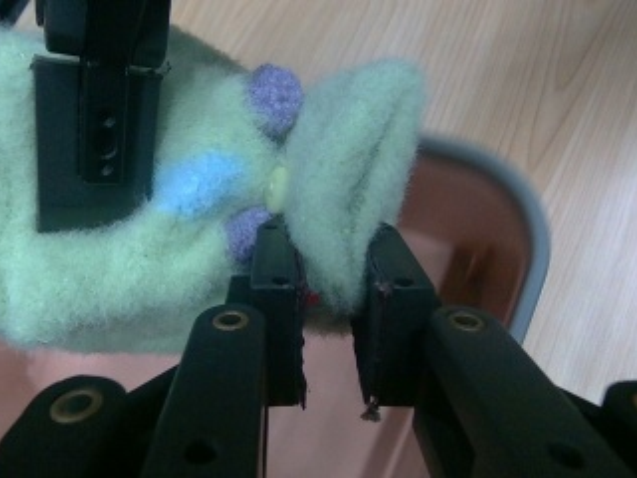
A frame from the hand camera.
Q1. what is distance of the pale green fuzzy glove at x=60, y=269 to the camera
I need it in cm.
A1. about 9.3 centimetres

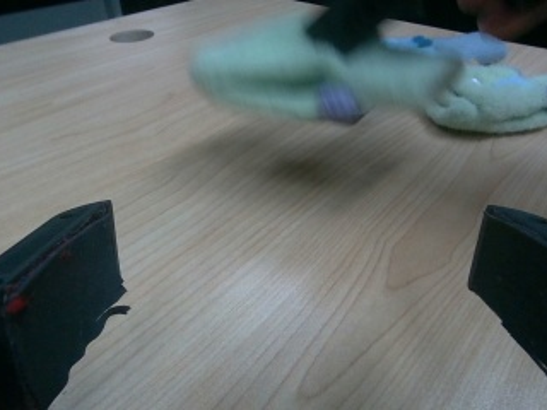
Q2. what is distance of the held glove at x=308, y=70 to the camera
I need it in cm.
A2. about 15.6 centimetres

